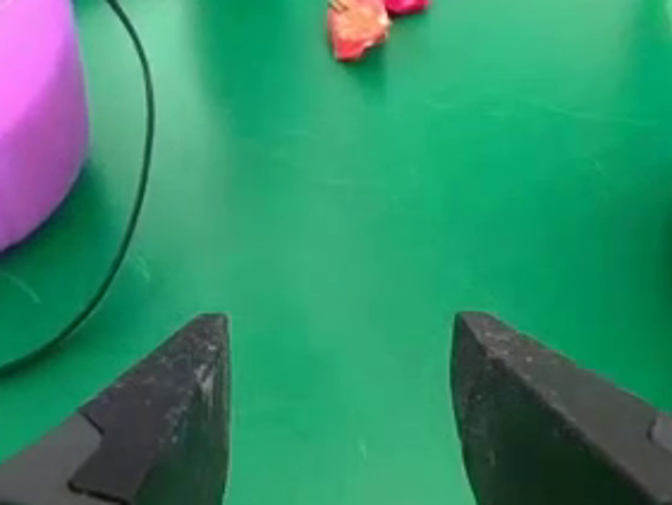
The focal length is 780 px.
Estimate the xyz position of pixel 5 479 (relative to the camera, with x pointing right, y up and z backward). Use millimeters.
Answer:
(-27, -18, -61)

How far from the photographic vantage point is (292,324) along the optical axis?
339 millimetres

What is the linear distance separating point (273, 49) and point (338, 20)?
42mm

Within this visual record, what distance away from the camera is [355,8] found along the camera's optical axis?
0.45 m

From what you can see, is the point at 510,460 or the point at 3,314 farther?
the point at 3,314

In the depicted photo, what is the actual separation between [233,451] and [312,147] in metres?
0.17

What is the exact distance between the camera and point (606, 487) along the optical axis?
0.07m

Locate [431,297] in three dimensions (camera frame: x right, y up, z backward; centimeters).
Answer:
(4.1, -2.0, -34.9)

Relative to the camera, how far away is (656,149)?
0.41m

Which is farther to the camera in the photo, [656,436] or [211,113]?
[211,113]

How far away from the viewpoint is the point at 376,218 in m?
0.38

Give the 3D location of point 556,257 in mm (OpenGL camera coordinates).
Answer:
(100, -2, -366)

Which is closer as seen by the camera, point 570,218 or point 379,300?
point 379,300

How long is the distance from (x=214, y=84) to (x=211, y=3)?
82 mm

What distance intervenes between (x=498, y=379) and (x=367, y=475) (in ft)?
0.72

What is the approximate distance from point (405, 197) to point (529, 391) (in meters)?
0.31

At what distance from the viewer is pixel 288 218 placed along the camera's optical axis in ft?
1.23

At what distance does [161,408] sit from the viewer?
0.07 metres

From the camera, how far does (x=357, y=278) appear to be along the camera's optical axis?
35.5cm

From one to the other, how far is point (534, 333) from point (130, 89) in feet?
0.84

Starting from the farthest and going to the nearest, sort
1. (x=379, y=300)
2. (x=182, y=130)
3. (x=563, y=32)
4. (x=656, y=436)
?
(x=563, y=32)
(x=182, y=130)
(x=379, y=300)
(x=656, y=436)

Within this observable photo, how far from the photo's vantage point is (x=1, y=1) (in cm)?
25.4

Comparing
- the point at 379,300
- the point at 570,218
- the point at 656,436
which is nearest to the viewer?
the point at 656,436
